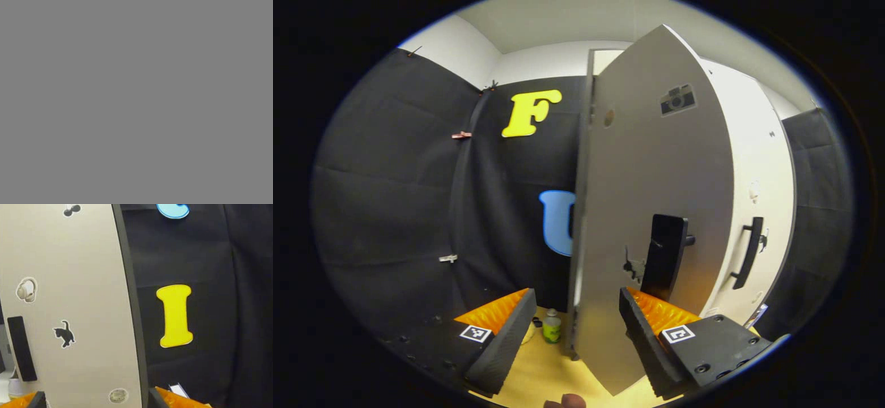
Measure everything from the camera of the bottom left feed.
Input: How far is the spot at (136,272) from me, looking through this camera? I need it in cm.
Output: 96.8 cm
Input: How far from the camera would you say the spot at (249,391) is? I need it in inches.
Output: 38.8 in
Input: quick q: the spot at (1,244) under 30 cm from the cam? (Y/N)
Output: N
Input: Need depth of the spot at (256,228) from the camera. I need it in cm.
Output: 84.9 cm
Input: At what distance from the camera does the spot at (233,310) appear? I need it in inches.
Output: 41.9 in
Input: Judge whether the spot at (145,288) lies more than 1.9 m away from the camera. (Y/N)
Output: N
